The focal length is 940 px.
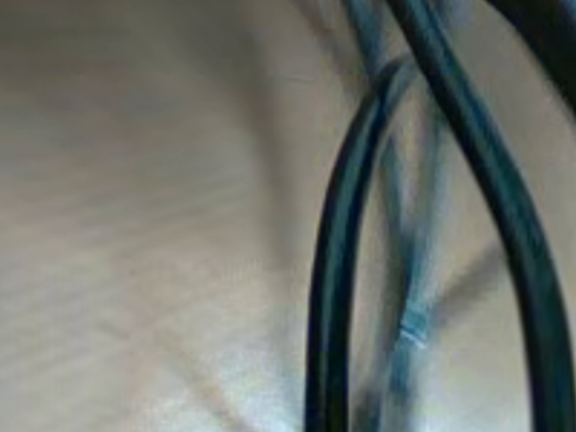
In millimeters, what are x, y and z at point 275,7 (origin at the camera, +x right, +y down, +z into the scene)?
(-3, -48, 216)

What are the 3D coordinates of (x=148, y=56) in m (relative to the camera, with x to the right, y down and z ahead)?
(-0.027, -0.031, 0.183)

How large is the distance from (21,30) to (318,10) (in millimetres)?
92

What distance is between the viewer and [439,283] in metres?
0.289

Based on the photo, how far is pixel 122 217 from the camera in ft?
0.589

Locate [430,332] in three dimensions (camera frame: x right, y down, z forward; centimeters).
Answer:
(4.4, 3.6, 28.8)

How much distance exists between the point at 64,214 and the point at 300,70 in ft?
0.261

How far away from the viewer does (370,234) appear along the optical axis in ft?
0.835

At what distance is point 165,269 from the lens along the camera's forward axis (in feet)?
0.625

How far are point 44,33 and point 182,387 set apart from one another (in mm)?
78

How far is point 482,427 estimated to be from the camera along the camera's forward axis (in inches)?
12.81

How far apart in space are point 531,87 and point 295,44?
156 millimetres

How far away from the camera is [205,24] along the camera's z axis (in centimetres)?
19.6

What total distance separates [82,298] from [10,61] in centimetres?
4.4

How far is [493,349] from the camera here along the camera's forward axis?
1.068ft

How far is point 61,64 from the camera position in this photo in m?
0.165

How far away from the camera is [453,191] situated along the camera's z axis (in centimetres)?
29.2

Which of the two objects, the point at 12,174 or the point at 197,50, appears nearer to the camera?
the point at 12,174

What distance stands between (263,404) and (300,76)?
0.079m
